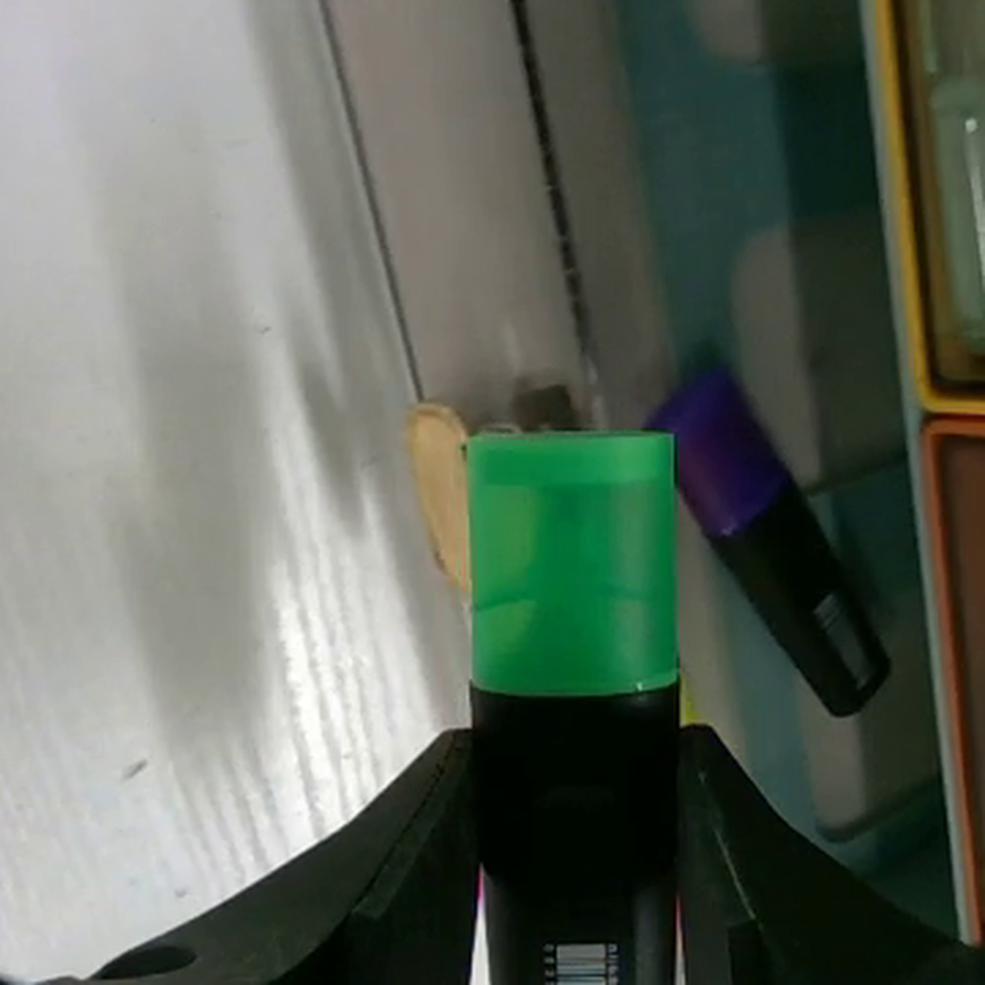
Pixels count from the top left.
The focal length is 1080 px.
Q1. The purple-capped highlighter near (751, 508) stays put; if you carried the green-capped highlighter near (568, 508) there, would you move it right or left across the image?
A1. Right.

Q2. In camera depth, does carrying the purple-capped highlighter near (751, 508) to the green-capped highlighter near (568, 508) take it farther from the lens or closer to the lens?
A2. Closer.

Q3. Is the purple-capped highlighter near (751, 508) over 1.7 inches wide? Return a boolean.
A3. False

